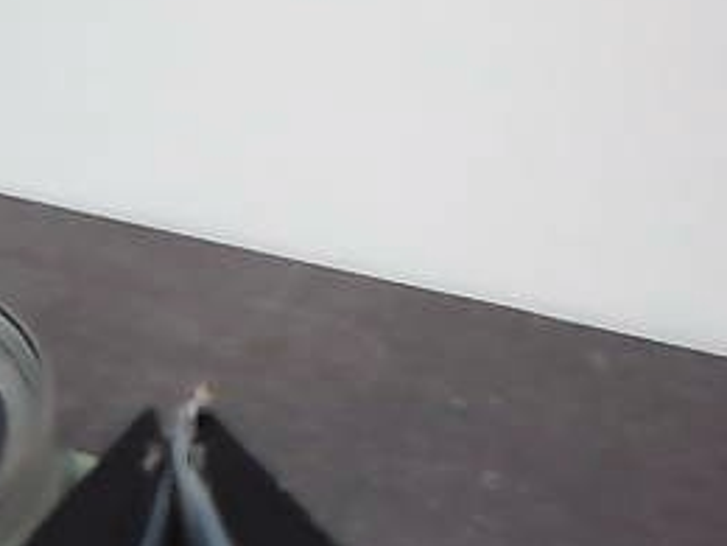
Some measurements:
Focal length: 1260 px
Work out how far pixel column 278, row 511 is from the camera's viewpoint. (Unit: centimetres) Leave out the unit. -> 11
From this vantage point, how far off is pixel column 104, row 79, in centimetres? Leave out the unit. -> 87
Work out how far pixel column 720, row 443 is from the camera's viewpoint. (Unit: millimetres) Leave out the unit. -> 744
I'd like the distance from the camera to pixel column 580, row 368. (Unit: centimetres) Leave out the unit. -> 80
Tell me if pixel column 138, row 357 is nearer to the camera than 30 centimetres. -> no
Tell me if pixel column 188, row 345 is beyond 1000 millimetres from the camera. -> no
